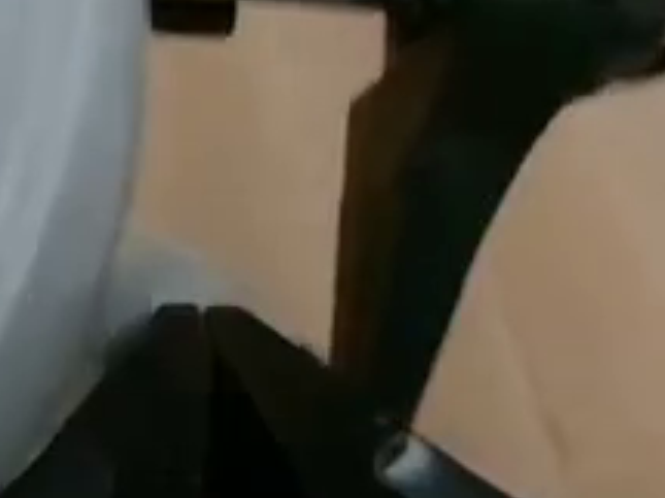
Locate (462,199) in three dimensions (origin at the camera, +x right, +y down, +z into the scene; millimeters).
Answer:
(18, -8, 155)

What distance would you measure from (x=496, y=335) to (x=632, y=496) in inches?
2.02

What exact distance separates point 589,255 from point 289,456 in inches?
9.96

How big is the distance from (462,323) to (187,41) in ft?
0.439

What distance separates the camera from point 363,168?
0.176 metres

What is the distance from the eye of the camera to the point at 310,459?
0.239 feet

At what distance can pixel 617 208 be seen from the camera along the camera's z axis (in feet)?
1.065

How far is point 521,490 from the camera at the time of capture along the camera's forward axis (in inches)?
10.80

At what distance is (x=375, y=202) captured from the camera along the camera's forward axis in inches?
6.45

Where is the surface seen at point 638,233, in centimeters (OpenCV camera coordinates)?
(8.7, -0.6, 32.1)

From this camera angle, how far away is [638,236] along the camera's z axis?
0.321 meters

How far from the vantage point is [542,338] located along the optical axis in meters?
0.299

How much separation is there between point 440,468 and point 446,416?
0.696 feet

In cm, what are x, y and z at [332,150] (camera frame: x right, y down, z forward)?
(-0.1, -3.2, 32.7)

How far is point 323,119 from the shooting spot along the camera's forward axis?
1.093ft

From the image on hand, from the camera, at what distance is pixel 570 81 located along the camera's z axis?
0.153 meters
